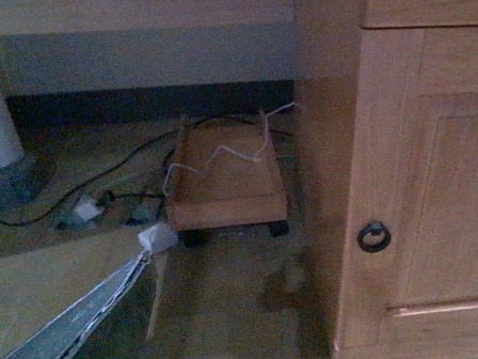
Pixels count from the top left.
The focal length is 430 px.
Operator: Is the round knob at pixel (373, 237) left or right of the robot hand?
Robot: right
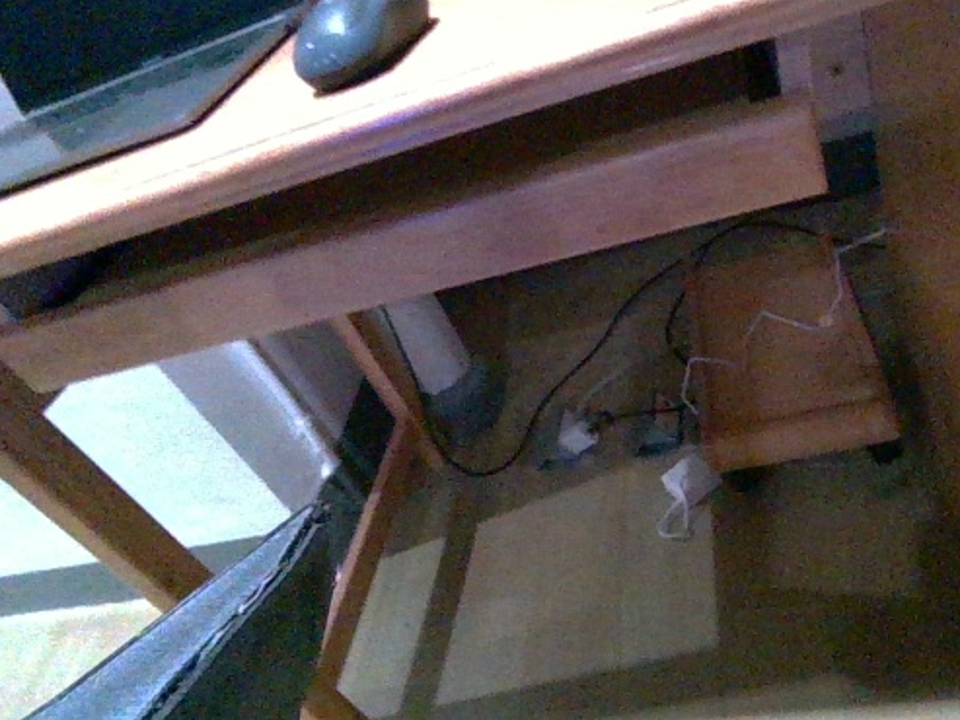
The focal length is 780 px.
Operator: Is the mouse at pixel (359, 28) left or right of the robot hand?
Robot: left
